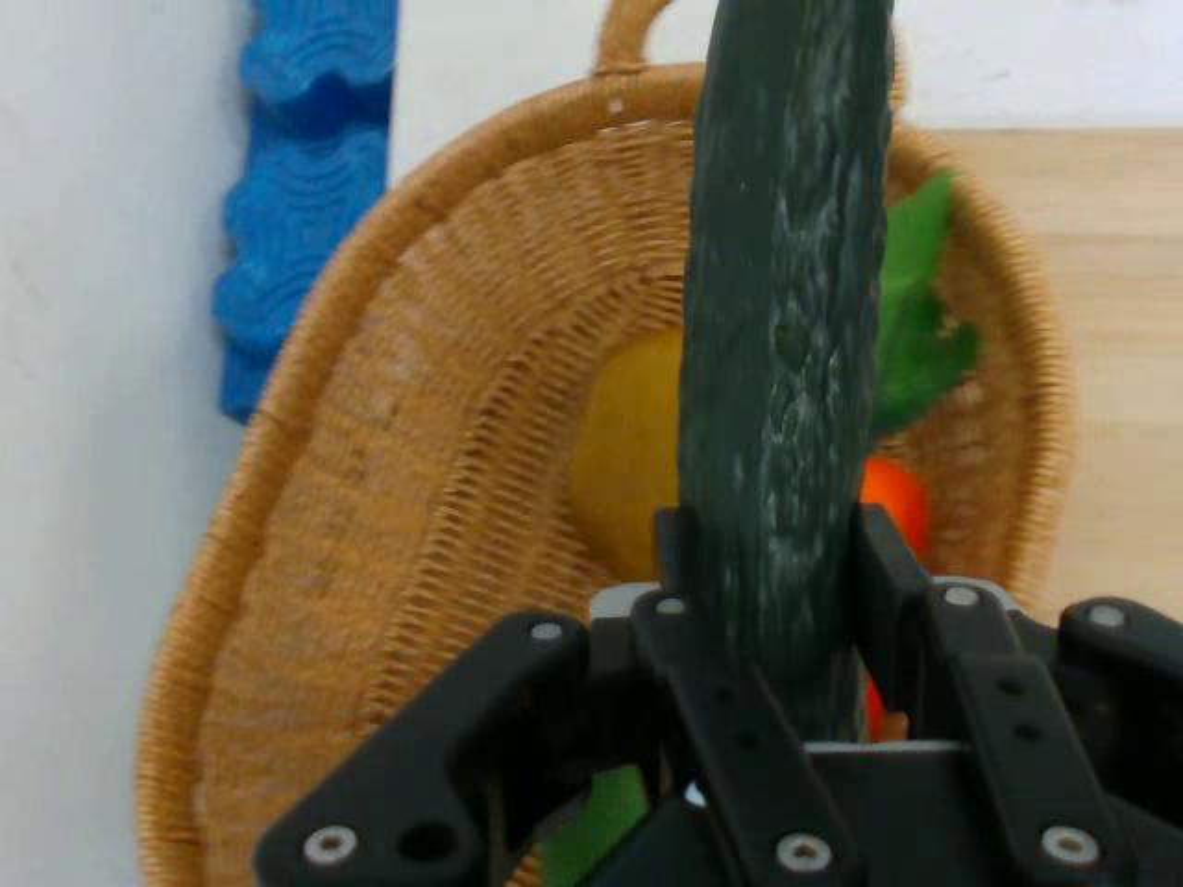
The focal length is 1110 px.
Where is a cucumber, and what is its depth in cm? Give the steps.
Location: (786, 352)
Endpoints: (682, 359), (874, 370)
Size in the image = √((874 - 682)² + (370 - 359)²) = 192 px
Actual size ≈ 3.1 cm
Depth = focal length × actual size / size in the image = 1110 × 3.1 / 192 = 17.9 cm
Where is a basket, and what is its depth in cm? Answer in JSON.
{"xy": [372, 536], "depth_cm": 44.4}
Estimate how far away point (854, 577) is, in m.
0.180
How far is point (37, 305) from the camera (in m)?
0.538
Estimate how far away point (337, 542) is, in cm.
43.7
